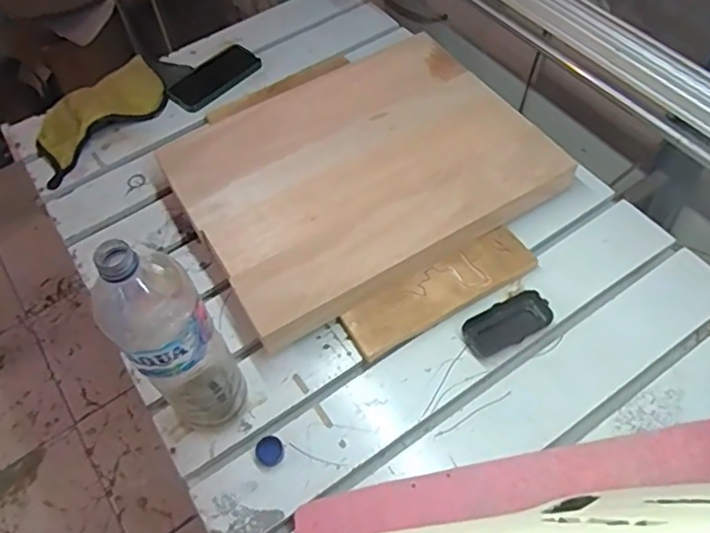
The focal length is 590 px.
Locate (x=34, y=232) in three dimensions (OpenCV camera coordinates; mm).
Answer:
(-1000, -104, 1833)

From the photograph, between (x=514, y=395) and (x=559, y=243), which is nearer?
(x=514, y=395)

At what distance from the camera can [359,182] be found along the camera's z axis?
2.627 feet

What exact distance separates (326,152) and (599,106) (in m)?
0.506

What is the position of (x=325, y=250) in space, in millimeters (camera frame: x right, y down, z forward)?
(-38, -21, 748)

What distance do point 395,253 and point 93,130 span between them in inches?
22.05

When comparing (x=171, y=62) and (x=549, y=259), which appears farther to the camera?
(x=171, y=62)

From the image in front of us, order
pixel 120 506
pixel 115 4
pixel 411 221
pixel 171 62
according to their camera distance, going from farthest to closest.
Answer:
pixel 115 4, pixel 120 506, pixel 171 62, pixel 411 221

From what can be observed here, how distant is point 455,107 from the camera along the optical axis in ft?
2.862

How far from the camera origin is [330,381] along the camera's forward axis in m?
0.725

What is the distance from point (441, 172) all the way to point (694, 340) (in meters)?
0.378

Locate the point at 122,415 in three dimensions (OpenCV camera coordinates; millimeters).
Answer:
(-598, 383, 1523)

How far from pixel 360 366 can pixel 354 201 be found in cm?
21.5

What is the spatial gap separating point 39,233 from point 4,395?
51.2cm

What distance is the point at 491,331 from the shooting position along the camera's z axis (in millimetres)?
735

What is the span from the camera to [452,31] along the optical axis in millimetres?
1202

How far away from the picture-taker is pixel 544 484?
0.628 meters

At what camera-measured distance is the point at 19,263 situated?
176.8cm

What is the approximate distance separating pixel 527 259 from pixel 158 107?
651 millimetres

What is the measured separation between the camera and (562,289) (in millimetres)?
773

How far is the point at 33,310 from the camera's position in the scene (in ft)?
5.610

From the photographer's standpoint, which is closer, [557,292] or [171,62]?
[557,292]

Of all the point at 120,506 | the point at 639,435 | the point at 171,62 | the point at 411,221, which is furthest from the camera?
the point at 120,506
